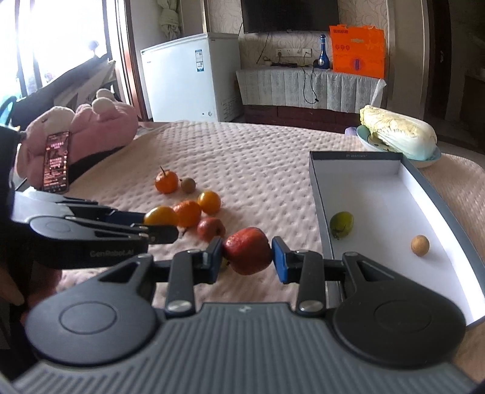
Depth comparison of the cabbage and the red fruit at pixel column 248, row 253: the farther is the cabbage.
The red fruit at pixel column 248, row 253 measures 2.7 cm across.
From the red fruit at pixel column 248, row 253 to the cabbage at pixel column 409, row 136 it is 39.8 cm.
